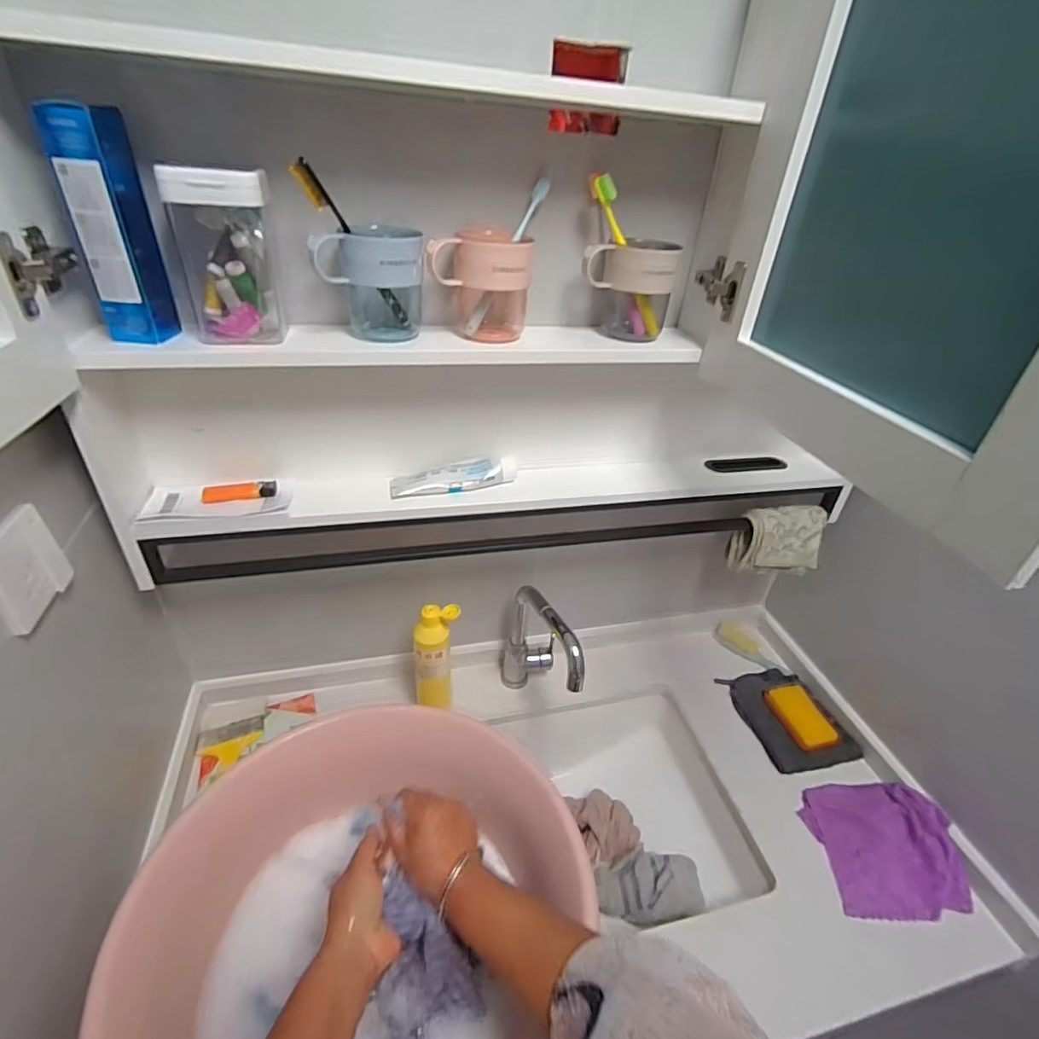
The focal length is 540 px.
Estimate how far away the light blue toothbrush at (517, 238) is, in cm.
59.3
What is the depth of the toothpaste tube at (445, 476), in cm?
70.4
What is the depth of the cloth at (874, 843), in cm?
73.3
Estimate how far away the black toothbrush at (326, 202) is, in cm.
53.8
